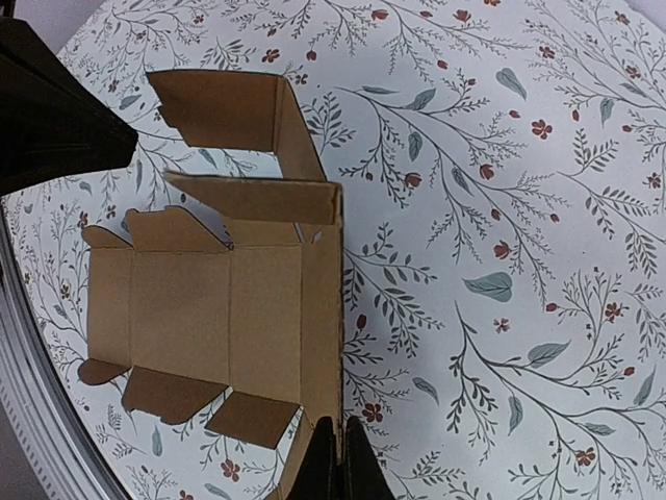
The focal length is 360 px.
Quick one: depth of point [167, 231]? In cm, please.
23.9 cm
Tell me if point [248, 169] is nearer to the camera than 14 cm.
no
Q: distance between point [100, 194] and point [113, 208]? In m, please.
0.031 m
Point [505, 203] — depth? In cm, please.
22.3 cm
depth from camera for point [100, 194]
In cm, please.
30.3 cm
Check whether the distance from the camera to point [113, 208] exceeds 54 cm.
no
